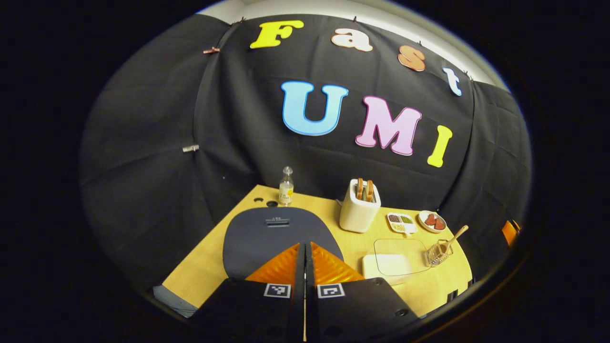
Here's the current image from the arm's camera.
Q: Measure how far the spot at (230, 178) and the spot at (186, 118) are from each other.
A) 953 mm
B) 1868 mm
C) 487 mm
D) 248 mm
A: C
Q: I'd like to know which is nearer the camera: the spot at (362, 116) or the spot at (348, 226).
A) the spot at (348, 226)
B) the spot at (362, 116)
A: A
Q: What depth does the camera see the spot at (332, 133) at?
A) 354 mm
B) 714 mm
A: B
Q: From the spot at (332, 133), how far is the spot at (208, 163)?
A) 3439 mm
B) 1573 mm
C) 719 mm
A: C
